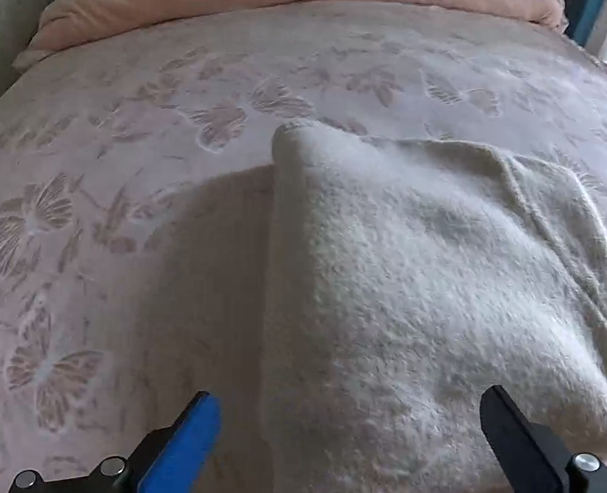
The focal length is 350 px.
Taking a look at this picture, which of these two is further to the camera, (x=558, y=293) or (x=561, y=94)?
(x=561, y=94)

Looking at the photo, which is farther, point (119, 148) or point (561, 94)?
point (561, 94)

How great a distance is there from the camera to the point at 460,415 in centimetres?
12.0

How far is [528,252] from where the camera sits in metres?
0.178

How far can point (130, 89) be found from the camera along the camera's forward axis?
0.440 meters

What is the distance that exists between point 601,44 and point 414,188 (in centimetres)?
210.6

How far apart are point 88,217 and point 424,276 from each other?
28.8cm

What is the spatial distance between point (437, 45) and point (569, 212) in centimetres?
51.8

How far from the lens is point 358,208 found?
0.185m

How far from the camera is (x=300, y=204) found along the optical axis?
0.633ft

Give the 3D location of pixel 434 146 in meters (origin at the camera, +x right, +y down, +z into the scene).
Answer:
(0.097, -0.079, 0.250)

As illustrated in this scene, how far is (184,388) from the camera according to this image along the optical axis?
19.0 cm

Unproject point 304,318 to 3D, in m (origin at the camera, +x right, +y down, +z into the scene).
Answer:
(0.000, 0.031, 0.150)

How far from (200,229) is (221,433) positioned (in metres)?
0.152

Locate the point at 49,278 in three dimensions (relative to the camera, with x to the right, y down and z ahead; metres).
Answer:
(-0.216, 0.018, 0.241)

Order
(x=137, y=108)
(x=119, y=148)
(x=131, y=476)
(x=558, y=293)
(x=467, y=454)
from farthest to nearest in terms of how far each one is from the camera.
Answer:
(x=137, y=108)
(x=119, y=148)
(x=558, y=293)
(x=467, y=454)
(x=131, y=476)

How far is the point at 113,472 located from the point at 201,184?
0.262 meters

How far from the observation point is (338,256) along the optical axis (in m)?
0.164

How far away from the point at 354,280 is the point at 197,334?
115 mm

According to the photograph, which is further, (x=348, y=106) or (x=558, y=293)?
(x=348, y=106)

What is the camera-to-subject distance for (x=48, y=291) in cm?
23.4

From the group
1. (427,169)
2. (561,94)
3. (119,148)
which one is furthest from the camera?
(561,94)

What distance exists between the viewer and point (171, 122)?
14.58 inches
